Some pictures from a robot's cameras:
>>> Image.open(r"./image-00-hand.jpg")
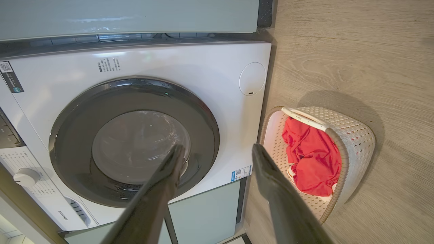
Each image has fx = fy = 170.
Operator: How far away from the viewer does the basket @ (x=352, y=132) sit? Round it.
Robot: 0.32 meters.
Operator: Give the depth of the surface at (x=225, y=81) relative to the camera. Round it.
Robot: 0.54 meters.
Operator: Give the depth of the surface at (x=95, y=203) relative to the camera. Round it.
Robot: 0.57 meters.
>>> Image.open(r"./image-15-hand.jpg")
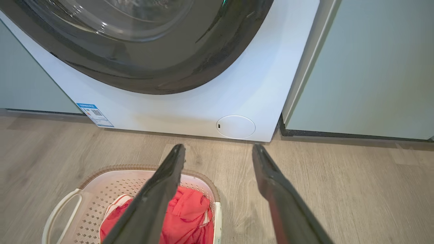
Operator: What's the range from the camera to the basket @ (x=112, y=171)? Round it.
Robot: 0.36 meters.
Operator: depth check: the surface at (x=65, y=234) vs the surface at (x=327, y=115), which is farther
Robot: The surface at (x=327, y=115).
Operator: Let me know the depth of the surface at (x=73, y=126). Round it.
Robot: 0.65 meters.
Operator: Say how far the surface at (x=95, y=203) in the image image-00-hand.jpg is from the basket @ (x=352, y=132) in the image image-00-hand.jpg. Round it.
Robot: 0.78 meters.
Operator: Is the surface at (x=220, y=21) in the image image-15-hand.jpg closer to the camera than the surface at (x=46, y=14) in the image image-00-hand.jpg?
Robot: Yes.
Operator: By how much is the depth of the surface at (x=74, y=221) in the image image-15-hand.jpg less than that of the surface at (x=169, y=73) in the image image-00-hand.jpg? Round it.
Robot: 0.16 meters.
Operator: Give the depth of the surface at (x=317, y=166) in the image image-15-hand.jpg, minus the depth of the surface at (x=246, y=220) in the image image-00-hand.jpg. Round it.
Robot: -0.60 meters.
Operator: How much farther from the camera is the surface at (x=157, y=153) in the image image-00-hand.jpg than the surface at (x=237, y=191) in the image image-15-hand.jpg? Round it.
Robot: 0.14 meters.
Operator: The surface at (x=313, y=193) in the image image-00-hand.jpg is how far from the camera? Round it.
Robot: 0.45 meters.
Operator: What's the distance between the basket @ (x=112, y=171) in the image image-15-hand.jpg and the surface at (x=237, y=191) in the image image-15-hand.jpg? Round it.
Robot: 0.31 meters.
